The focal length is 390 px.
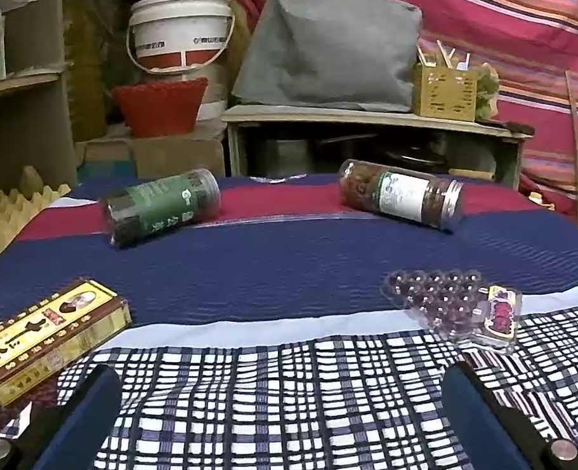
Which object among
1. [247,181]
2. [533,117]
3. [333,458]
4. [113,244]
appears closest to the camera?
[333,458]

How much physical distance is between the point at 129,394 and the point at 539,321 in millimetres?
302

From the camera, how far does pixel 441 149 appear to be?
1046mm

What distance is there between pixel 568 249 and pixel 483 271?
0.13 metres

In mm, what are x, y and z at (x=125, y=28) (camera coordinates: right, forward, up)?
(-475, 972, 616)

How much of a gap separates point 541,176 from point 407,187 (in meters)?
1.24

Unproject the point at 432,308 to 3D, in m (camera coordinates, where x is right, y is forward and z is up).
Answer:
(0.105, 0.269, -0.053)

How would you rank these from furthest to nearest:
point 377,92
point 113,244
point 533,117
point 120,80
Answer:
point 533,117
point 120,80
point 377,92
point 113,244

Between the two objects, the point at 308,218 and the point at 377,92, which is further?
the point at 377,92

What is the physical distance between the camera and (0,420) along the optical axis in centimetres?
17.0

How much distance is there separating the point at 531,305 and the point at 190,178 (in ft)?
1.20

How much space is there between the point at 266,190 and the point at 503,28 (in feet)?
3.87

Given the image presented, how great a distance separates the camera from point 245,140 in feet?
3.18

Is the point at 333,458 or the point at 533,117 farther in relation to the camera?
the point at 533,117

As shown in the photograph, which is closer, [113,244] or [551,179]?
[113,244]

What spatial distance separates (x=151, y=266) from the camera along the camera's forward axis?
0.35 meters

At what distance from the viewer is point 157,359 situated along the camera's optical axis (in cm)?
23.5

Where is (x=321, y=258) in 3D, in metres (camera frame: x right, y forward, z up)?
(0.030, 0.360, -0.022)

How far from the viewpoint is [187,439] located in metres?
0.18

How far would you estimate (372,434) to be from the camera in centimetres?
18.1

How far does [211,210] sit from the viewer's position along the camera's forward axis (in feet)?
1.46

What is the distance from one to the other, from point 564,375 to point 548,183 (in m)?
1.42

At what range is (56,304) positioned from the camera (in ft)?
0.83
